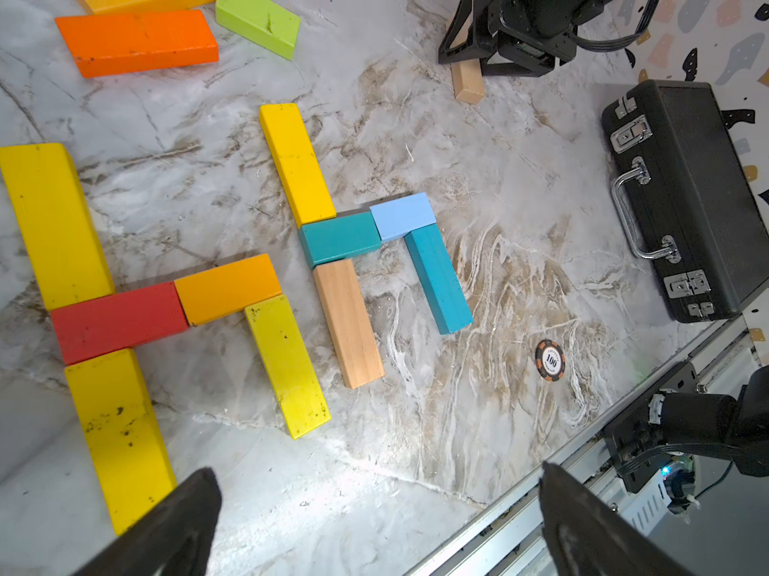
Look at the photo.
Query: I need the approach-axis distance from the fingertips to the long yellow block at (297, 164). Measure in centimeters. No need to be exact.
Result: Around 20 centimeters.
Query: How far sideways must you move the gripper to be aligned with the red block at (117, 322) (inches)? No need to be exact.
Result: 6 inches left.
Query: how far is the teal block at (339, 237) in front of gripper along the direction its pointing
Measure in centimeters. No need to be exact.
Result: Around 18 centimeters.
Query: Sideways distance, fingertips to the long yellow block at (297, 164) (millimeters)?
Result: 61 millimeters left.
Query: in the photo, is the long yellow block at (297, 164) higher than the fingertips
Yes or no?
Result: Yes.
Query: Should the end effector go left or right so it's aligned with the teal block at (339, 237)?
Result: Left.
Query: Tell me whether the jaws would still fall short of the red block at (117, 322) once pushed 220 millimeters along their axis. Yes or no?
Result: No.
